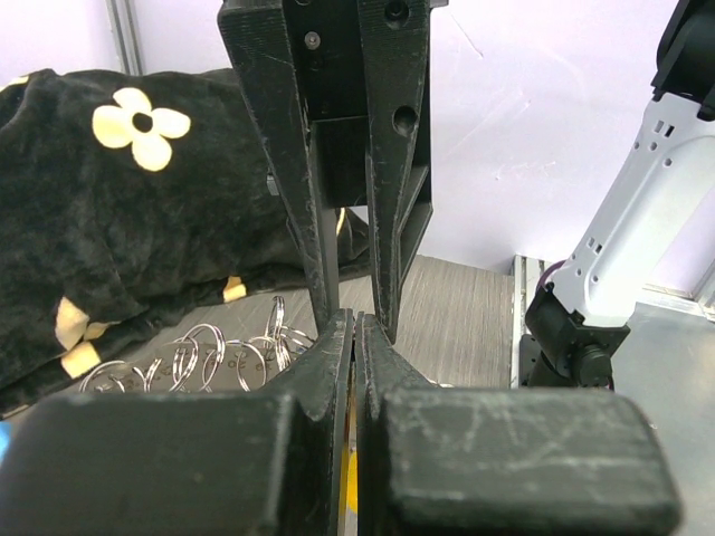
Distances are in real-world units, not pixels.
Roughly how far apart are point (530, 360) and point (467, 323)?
0.323ft

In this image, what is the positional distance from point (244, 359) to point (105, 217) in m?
0.21

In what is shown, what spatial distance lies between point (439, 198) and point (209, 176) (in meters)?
0.40

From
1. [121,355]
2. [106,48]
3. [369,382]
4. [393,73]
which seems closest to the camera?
[369,382]

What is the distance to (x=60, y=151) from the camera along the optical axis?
0.43 metres

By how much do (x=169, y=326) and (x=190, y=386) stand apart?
110mm

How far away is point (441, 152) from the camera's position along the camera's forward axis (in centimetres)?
71.1

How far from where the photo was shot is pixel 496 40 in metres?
0.60

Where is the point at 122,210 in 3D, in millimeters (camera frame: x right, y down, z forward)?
(-249, -63, 459)

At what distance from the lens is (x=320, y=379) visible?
0.09 meters

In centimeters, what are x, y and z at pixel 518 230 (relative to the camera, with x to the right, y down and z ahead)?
(27.6, -6.7, 75.0)

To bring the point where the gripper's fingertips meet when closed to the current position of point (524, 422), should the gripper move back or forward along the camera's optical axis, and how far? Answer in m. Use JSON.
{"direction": "back", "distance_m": 0.116}

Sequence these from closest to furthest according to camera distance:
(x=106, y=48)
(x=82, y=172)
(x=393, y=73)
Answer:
(x=393, y=73) → (x=82, y=172) → (x=106, y=48)

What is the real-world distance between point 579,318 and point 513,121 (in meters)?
0.37

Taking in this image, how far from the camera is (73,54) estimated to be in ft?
2.23

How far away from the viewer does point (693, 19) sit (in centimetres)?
29.9

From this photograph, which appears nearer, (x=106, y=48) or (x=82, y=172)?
(x=82, y=172)

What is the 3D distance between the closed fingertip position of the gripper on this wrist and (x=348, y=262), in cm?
53.4

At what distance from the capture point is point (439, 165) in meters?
0.72

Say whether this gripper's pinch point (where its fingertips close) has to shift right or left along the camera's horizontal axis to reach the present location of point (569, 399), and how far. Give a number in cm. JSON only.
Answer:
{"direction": "right", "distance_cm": 1.9}

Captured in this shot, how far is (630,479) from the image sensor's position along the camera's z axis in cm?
3.0

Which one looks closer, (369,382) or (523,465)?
(523,465)

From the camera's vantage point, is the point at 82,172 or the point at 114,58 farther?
the point at 114,58

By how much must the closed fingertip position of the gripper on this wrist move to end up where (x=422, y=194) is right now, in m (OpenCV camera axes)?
(0.033, -0.052, 0.055)

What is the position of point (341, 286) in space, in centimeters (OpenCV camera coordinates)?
(-2.5, 2.5, 65.9)

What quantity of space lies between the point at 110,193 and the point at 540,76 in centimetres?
57.4

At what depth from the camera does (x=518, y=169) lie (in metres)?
0.69
